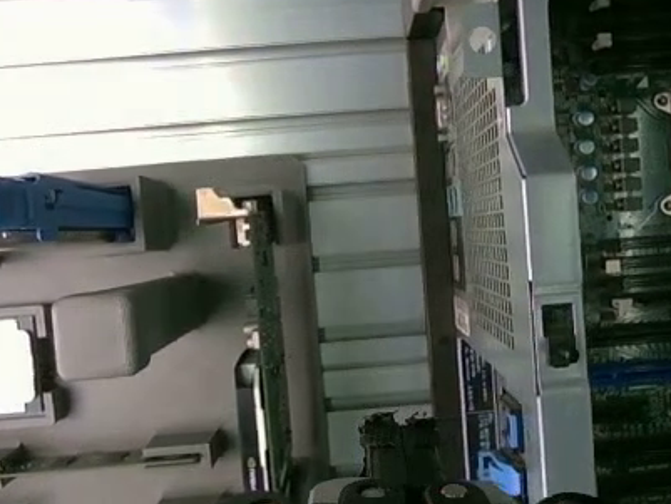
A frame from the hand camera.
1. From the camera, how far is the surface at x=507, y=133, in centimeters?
About 21.5 cm from the camera.
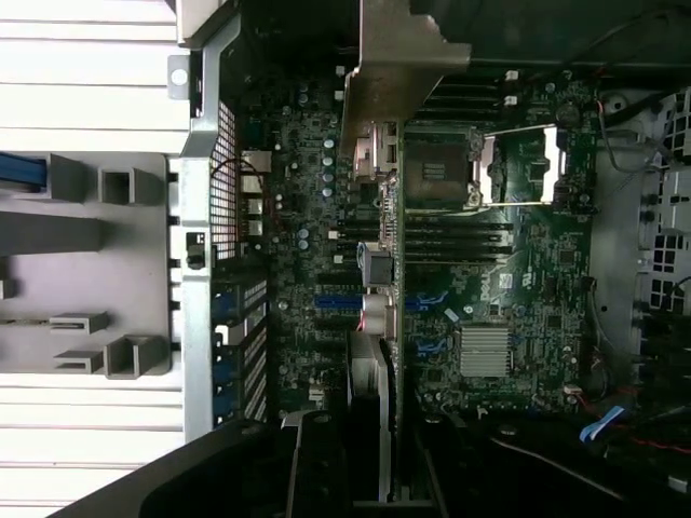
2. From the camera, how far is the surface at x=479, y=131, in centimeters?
About 36.6 cm from the camera.
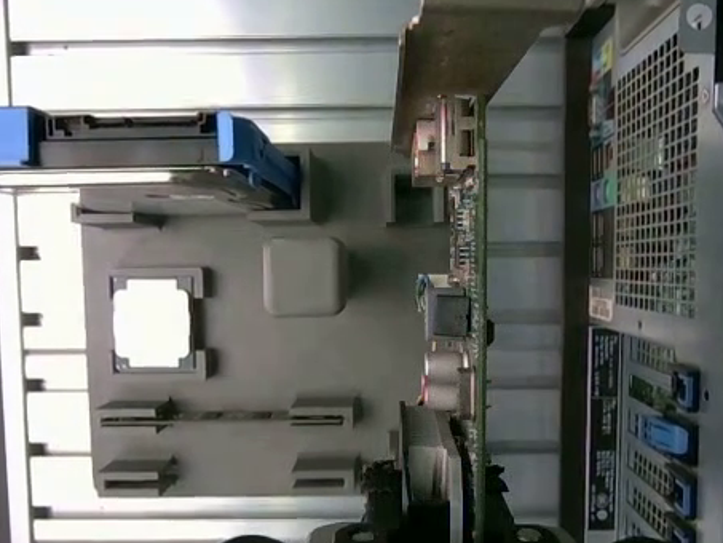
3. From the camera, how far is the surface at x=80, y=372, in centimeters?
About 38.9 cm from the camera.
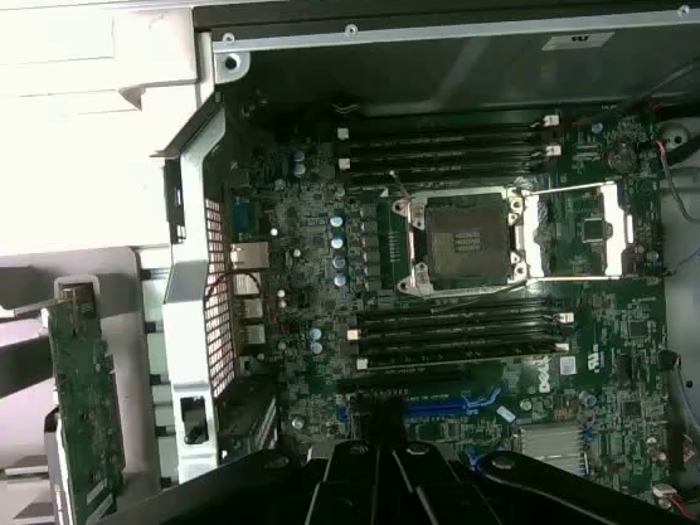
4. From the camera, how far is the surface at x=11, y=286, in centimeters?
About 33.9 cm from the camera.
